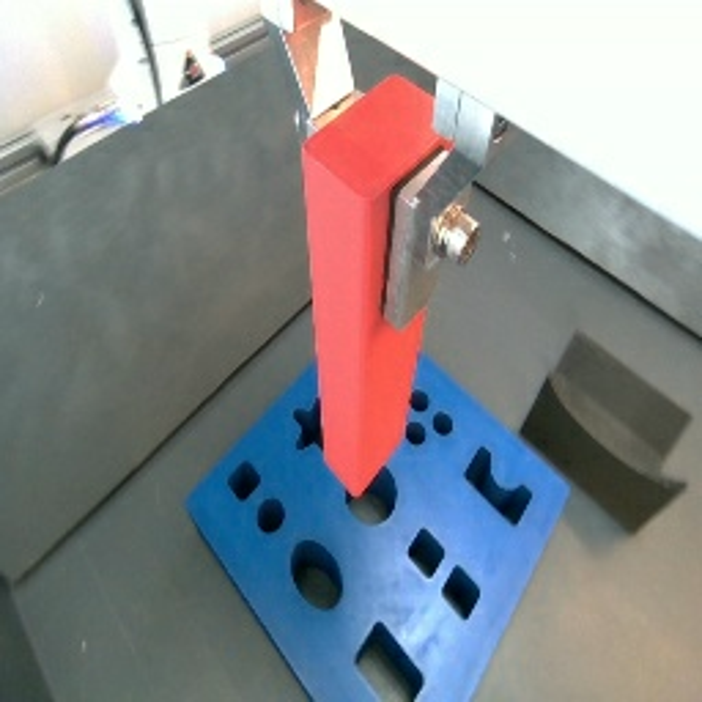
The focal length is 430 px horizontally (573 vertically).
Prompt: Can you estimate how far the spot at pixel (228,53) is from the spot at pixel (20,481), in centimeters? Answer in JSON.
Response: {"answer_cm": 68}

Prompt: does the camera sit more than 6.5 cm from the spot at pixel (327,124)
Answer in JSON.
Response: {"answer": true}

Prompt: need distance the spot at pixel (442,316) to the spot at pixel (327,124)
I need it in centimeters. Answer in JSON.
Response: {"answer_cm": 41}

